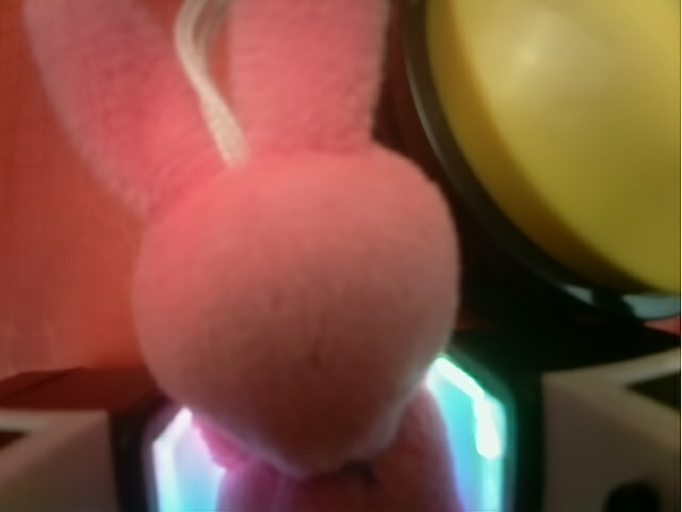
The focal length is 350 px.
Q1. The spot at 36,209 — depth, in millimetres?
A1. 65mm

Q2. how far the spot at 36,209 from the spot at 22,257
[millimetres]
A2. 10mm

Q3. Given 140mm, is the spot at 61,257 nearer the camera than that? Answer yes or no.
A3. Yes

Q4. what depth is the spot at 32,174 at
[millimetres]
A4. 65mm

Q5. distance camera the spot at 35,123
[millimetres]
A5. 65mm

